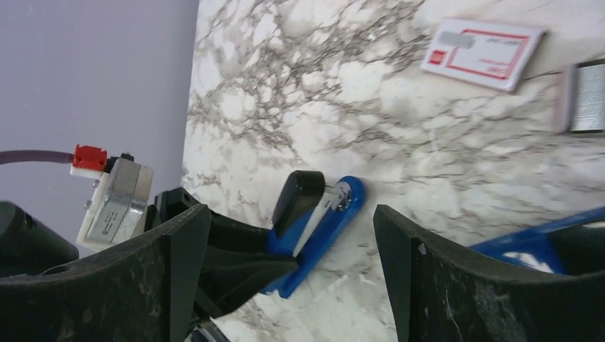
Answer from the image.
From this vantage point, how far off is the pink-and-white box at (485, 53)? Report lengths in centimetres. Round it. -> 20 centimetres or so.
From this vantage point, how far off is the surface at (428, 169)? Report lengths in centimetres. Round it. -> 24 centimetres or so.
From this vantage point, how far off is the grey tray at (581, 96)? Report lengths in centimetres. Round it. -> 17 centimetres or so.
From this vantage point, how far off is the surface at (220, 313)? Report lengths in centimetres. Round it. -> 27 centimetres or so.
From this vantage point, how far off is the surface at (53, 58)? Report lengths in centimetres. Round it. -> 53 centimetres or so.
